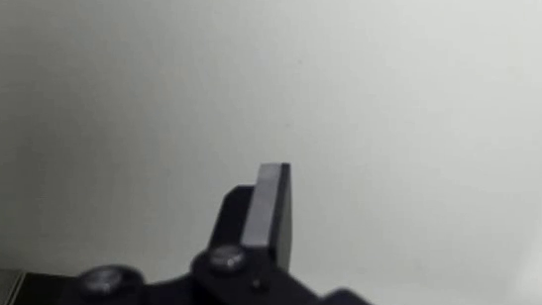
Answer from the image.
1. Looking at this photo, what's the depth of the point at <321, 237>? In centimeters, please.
44.9 cm
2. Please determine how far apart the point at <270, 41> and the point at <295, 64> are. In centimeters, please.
2.1 cm
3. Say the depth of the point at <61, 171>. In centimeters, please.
41.4 cm
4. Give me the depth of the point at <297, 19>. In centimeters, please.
39.4 cm
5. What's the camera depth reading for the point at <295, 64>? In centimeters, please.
40.4 cm
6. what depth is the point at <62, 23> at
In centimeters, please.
38.2 cm
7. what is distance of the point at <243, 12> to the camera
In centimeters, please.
38.9 cm
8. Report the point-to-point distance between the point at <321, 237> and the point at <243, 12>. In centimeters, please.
15.7 cm
